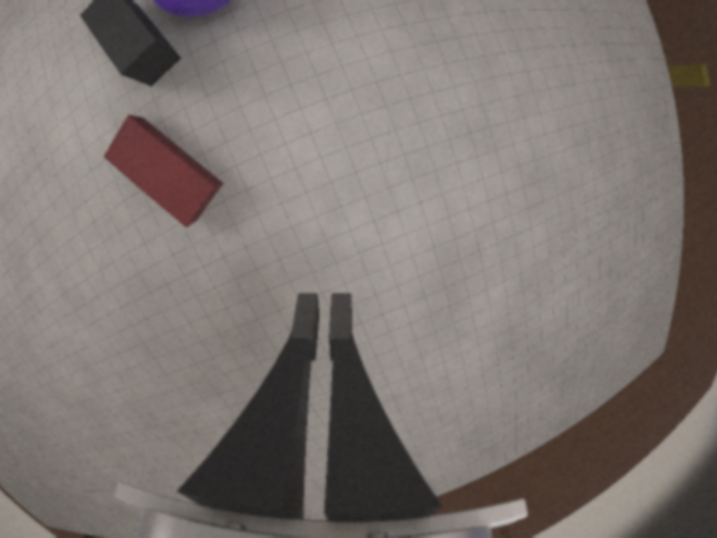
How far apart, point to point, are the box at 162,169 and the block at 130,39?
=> Around 9.8 cm
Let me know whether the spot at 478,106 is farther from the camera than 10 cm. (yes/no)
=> Yes
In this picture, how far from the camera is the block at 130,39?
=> Around 13.2 cm
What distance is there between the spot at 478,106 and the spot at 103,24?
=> Around 29.4 cm
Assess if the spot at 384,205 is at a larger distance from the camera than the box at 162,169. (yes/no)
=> Yes
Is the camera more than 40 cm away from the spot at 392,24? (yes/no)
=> No
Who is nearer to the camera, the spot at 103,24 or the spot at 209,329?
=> The spot at 103,24
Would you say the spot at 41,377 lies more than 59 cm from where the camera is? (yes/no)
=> No
